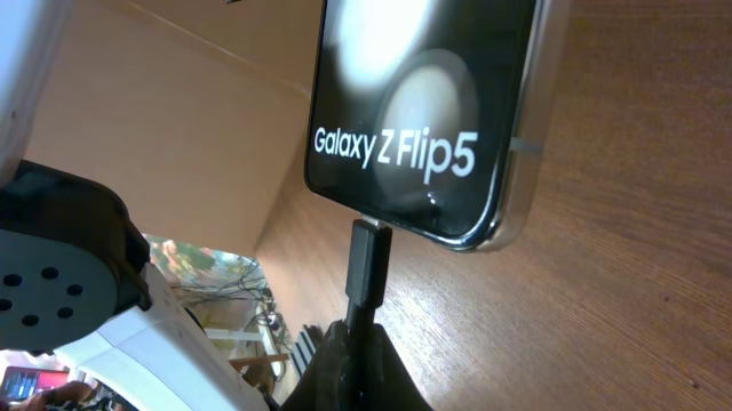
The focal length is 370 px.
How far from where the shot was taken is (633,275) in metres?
0.263

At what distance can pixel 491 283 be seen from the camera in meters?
0.354

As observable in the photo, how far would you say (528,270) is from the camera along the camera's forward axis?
327 mm

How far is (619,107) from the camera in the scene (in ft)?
0.990

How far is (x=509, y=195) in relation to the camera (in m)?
0.058

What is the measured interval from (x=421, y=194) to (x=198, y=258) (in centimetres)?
262.1

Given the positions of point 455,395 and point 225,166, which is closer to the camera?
point 455,395

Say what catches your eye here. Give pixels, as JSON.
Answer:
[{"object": "charger plug", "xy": [368, 262]}]

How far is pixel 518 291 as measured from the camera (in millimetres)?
329

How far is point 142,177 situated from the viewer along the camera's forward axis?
740mm

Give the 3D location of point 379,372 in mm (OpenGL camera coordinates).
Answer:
(3, -30, -66)

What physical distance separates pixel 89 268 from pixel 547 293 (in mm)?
318

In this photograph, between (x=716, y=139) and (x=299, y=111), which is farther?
(x=299, y=111)

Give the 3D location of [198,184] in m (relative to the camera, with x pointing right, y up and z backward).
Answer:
(-0.348, 0.043, -0.786)

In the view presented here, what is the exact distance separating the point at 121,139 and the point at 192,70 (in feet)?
0.621

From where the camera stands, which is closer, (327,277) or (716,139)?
(716,139)

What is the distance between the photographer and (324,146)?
97 millimetres

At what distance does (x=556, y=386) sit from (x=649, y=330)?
79 millimetres
